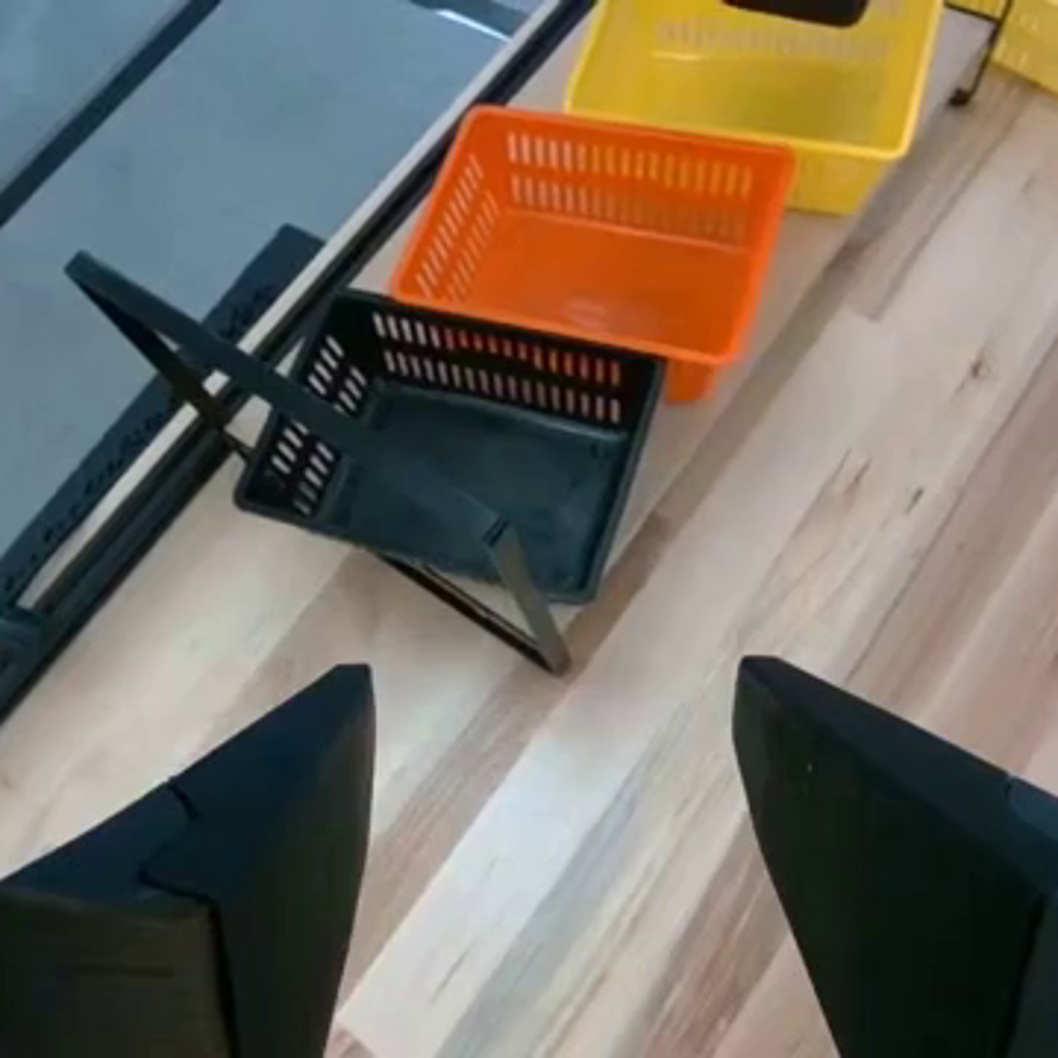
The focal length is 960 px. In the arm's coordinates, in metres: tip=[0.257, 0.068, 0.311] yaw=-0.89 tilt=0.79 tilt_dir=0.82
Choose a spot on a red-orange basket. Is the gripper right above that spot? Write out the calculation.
Red-orange basket: pixel (595, 233)
Going straight down, the gripper lands at: (606, 903)
Gap right in the picture ≈ 0.017 m
Gap up in the picture ≈ 0.312 m
Picture right, in the arm's axes = (cos(yaw), sin(yaw)) = (cos(-0.89), sin(-0.89)) = (0.629, -0.777)
Picture up, in the arm's axes = (-sin(yaw), cos(yaw)) = (0.777, 0.629)
Move = gap right × picture right + gap up × picture up = 0.017 × (0.629, -0.777) + 0.312 × (0.777, 0.629) = (0.253, 0.183) m
New position = tip + move = (0.257, 0.068) + (0.253, 0.183) = (0.510, 0.251) m
Distance to move = √(0.253² + 0.183²) = 0.312 m
Lined up (within 0.02 m)? 0.312 ≥ 0.02, so no
